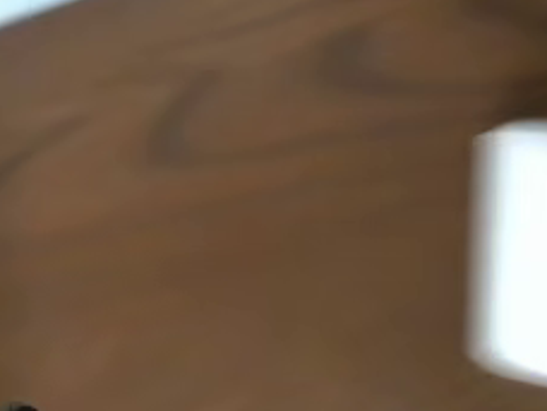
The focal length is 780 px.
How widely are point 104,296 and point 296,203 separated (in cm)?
10.1

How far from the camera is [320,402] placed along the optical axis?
0.332 m

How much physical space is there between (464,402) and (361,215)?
9.0 cm

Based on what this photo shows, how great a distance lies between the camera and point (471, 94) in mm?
339

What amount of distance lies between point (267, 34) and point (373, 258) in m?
0.121

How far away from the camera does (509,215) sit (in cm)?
27.2

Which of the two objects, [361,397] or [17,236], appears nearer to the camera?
[361,397]

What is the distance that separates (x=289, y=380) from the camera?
338 millimetres

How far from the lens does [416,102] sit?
0.346 m

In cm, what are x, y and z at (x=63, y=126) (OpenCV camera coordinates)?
(-10.4, -4.0, 39.8)

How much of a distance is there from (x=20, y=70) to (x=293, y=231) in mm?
173

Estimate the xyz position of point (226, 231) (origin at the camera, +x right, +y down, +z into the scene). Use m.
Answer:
(-0.021, 0.012, 0.360)

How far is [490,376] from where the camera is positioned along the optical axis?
0.313 meters

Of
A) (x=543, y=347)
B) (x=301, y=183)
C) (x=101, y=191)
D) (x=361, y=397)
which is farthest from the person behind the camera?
(x=101, y=191)

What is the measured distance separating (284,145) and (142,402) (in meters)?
0.132

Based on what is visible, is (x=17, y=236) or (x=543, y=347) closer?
(x=543, y=347)

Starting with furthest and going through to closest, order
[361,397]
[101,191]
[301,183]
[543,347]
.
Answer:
[101,191], [301,183], [361,397], [543,347]

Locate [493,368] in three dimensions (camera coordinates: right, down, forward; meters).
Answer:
(0.090, 0.067, 0.314)

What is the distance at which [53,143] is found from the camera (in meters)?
0.397

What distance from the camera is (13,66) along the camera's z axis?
1.360 feet

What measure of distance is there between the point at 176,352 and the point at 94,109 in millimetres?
128

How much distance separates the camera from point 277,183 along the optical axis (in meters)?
0.358
